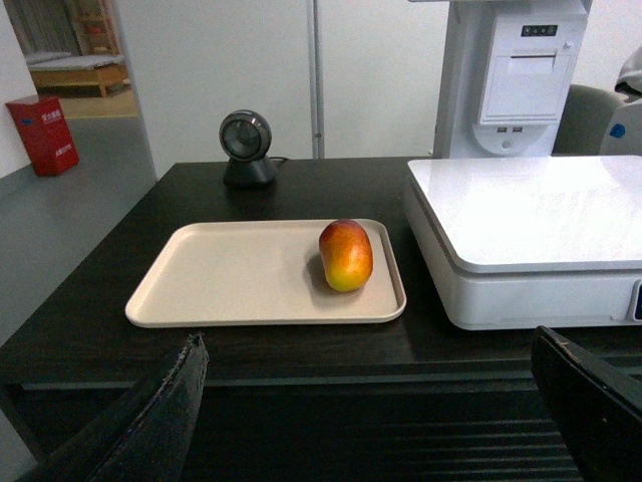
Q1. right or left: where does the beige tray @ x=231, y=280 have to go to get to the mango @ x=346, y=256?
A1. right

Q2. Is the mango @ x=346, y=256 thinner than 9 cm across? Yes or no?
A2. yes

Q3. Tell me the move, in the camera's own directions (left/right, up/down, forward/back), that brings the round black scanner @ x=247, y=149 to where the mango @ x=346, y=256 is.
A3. right: 16.5 cm, down: 18.6 cm and back: 28.0 cm

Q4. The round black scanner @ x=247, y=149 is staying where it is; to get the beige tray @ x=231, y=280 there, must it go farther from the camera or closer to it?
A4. farther

